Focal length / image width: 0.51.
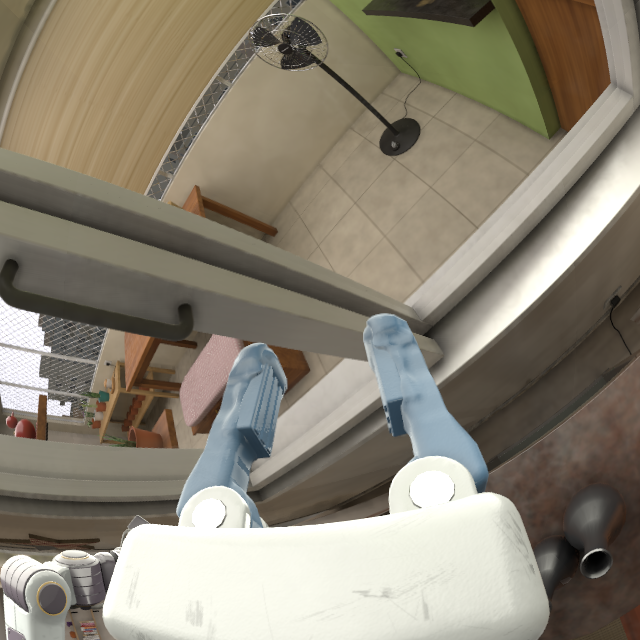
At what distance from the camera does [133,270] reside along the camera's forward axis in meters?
0.17

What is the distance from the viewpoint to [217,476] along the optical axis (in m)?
0.08

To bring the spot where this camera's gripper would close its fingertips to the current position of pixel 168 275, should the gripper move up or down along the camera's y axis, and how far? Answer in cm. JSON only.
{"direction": "up", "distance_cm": 4.1}

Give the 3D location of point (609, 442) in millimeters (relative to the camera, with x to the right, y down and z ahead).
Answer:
(338, 143, 256)

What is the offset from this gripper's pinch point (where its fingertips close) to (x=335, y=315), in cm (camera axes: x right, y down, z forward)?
(1.3, -1.8, 18.5)

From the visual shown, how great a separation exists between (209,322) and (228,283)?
0.03 meters

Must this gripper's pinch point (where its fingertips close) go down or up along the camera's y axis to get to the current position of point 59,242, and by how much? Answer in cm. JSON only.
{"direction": "up", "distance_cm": 5.7}

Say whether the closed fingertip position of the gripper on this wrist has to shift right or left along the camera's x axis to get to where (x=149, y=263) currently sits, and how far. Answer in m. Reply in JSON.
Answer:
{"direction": "left", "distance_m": 0.107}

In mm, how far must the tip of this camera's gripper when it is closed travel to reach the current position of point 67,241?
158

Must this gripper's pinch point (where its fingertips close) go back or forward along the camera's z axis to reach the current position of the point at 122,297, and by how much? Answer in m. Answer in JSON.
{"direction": "forward", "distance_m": 0.056}

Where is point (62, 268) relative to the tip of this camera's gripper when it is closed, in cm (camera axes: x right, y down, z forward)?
(-14.8, -4.3, 2.2)

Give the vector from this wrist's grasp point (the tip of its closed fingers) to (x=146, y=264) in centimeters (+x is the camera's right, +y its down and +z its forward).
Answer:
(-10.8, -4.8, 5.8)

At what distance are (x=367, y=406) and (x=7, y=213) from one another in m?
0.50

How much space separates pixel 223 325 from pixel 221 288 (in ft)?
0.11

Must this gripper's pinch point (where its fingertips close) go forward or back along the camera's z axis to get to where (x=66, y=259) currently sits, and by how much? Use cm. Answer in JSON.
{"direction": "forward", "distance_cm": 2.0}

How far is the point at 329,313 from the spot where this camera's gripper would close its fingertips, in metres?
0.18

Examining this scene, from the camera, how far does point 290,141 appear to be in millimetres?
2215

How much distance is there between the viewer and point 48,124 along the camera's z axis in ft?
4.28

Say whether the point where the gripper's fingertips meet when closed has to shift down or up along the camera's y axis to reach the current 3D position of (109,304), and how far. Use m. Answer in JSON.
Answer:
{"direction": "up", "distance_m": 0.023}

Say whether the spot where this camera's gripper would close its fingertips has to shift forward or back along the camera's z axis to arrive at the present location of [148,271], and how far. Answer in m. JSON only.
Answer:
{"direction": "forward", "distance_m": 0.055}
